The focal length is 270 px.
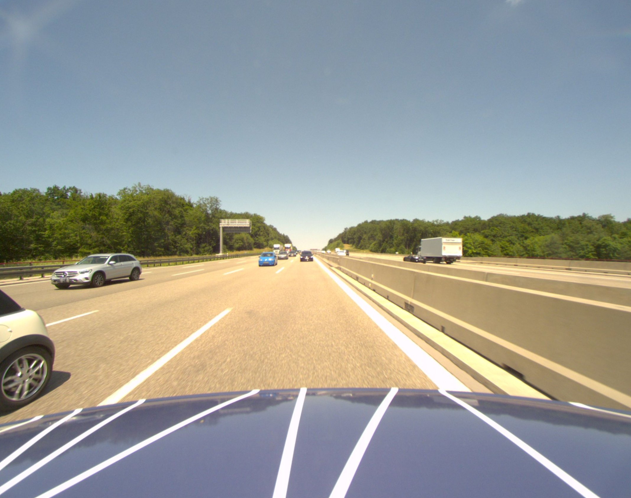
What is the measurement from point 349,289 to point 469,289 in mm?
4696

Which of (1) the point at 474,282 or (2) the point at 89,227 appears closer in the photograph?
(1) the point at 474,282

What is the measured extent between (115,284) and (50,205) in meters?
65.1

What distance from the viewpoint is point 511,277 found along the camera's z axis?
18.5 meters

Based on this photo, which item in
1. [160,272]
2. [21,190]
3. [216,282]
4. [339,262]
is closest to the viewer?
[216,282]

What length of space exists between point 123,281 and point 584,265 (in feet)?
118

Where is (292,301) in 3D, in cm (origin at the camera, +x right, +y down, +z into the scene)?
(-78, 171, 877)

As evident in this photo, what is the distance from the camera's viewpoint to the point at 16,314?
2800 millimetres

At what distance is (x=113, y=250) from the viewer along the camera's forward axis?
213ft

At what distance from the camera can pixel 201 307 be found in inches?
312

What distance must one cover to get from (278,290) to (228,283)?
4.11 m

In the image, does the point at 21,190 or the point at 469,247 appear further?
the point at 21,190

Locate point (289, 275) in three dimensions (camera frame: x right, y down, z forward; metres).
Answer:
(-1.82, 1.76, 17.89)

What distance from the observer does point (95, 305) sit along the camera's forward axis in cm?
851

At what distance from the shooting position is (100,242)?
210 feet

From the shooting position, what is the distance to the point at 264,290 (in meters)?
11.2

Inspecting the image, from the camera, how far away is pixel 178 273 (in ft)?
69.2

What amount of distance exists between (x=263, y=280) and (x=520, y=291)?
11.9 m

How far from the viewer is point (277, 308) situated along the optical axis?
25.4 feet

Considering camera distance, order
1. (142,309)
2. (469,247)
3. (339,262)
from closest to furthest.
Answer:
(142,309), (339,262), (469,247)

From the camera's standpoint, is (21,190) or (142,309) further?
(21,190)

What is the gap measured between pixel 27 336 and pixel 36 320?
1.12 ft

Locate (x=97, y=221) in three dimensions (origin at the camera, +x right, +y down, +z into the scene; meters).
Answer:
(-54.12, -6.69, 64.16)
